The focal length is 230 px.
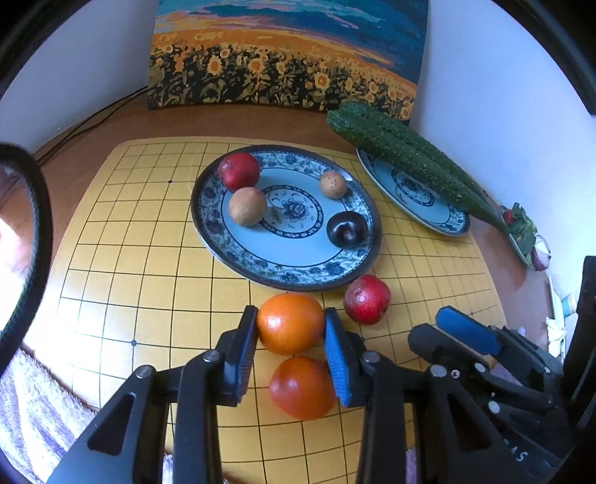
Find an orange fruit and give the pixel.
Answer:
[291,323]

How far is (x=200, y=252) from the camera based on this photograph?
0.145 m

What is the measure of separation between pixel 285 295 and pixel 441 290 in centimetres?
15.8

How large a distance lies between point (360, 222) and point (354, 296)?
0.054 metres

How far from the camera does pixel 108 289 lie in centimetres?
11.4

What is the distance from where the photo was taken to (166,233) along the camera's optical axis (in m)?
0.145

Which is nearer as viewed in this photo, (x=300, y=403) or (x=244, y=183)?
(x=300, y=403)

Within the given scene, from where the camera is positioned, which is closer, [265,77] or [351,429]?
[351,429]

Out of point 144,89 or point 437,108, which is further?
point 437,108

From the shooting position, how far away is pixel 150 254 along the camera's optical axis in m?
0.134

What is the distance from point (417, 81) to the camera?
1.035 ft

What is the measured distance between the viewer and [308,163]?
0.210 meters

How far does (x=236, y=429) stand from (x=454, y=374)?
11.7cm

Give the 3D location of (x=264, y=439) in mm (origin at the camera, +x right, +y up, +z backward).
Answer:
(-13, -100, -91)

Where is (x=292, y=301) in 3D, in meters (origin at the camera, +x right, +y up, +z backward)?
(0.002, -0.023, -0.107)

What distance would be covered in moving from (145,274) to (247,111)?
27.4 centimetres

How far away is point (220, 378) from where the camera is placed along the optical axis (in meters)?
0.070

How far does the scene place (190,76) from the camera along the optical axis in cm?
23.7
